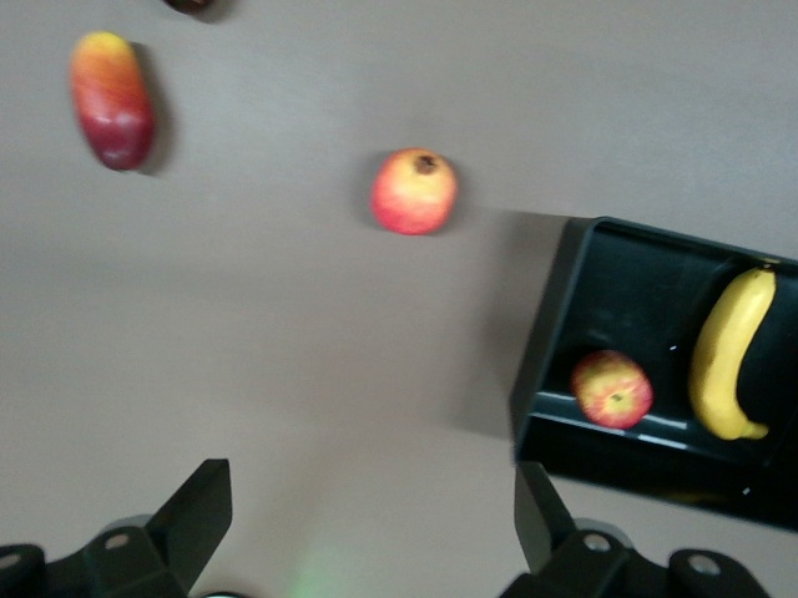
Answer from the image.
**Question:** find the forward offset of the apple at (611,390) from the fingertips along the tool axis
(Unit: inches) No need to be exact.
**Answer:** 11 inches more.

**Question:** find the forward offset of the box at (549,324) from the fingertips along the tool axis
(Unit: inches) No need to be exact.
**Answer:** 11 inches more.

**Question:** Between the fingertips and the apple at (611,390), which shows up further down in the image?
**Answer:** The fingertips are further down in the image.

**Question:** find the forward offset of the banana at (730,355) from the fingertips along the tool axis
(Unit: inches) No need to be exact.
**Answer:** 12 inches more.

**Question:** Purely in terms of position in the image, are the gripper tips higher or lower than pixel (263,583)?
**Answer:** The gripper tips are higher in the image.

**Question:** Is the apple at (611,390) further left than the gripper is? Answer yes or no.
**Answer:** no

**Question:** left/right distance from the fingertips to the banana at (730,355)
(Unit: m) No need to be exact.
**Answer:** It comes to 0.33 metres to the right.

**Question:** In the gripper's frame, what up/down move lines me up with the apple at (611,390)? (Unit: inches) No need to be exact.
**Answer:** The gripper should go 2 inches down.

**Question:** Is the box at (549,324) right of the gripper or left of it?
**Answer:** Going by the photo, right.

